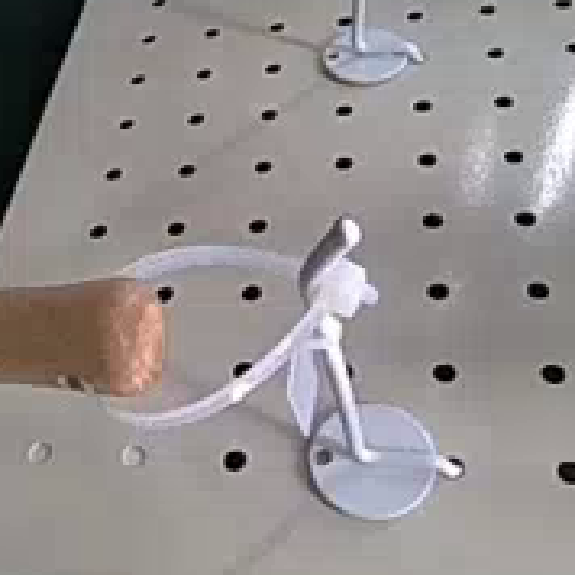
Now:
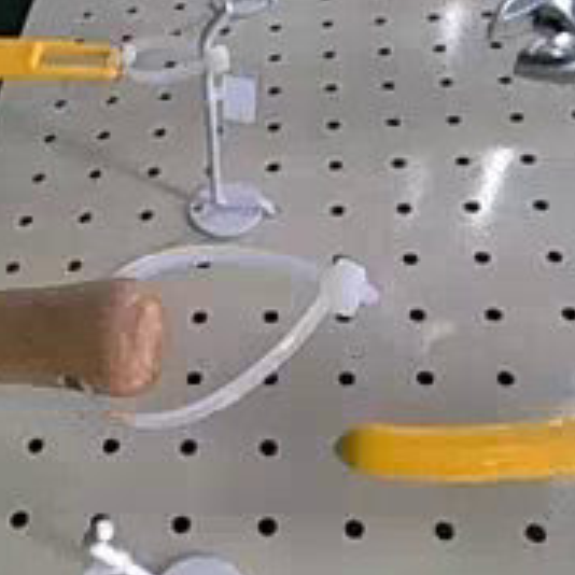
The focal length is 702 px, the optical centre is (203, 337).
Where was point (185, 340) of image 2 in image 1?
[328, 188]
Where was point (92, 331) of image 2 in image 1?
moved
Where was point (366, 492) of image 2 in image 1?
[564, 336]
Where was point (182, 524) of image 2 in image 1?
hidden
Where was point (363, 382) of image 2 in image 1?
[546, 223]
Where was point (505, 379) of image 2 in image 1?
out of view
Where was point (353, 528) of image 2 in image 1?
[552, 373]
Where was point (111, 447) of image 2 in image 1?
[251, 294]
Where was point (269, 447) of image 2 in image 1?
[439, 291]
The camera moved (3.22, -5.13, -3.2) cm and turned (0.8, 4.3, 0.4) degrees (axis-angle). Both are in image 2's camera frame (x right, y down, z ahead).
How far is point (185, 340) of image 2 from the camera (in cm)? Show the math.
Same point in image 1: (328, 188)
Lens distortion: small
Without the rotation = (328, 188) rotated by (-0.8, -4.3, -0.4) degrees = (273, 199)
Disparity in y = 199 - 340 = -141 px
Pixels from centre = 199 - 337 = -138 px
Depth = (focal length * move down - pixels from centre * move ahead) / disparity = (702 * (-5.13) - (-138) * (-3.2)) / (-141) = (-3601.26 - 441.6) / (-141) = -4042.86 / (-141) = 28.7 cm
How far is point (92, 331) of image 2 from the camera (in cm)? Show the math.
Same point in image 1: it moved, so can't triangulate
Estimated depth ~ 10.1 cm
